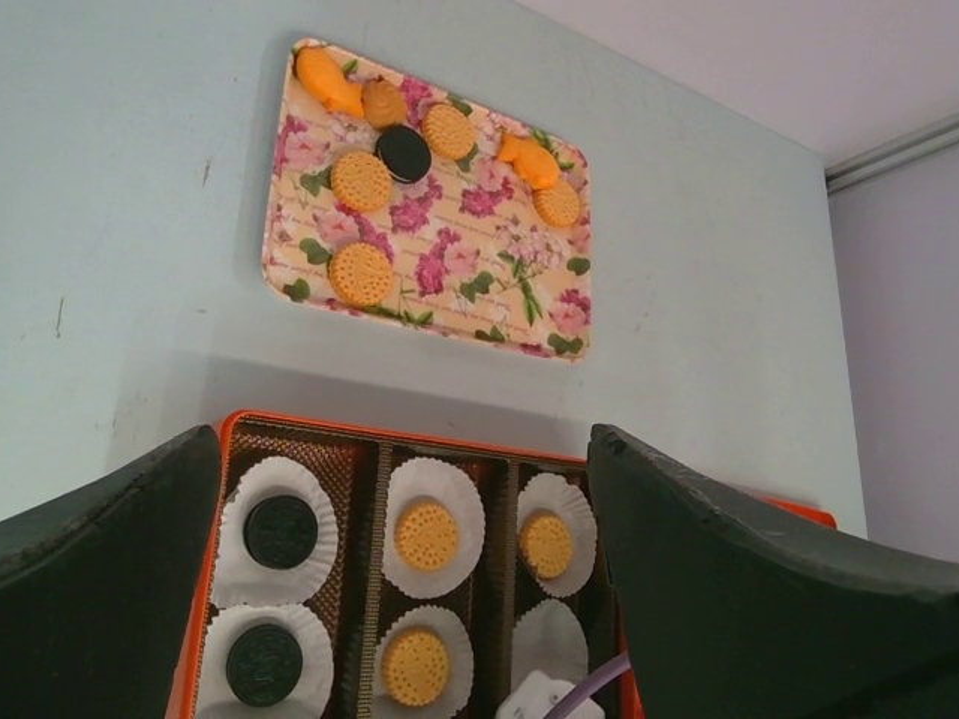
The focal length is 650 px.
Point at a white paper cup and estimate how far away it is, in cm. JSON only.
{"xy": [258, 584], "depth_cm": 39.8}
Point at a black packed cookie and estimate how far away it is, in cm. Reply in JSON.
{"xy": [403, 153], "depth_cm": 51.3}
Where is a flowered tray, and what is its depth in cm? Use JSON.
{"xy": [492, 270], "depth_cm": 54.6}
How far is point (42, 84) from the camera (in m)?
0.405
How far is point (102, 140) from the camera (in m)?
0.417
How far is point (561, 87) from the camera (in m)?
0.635
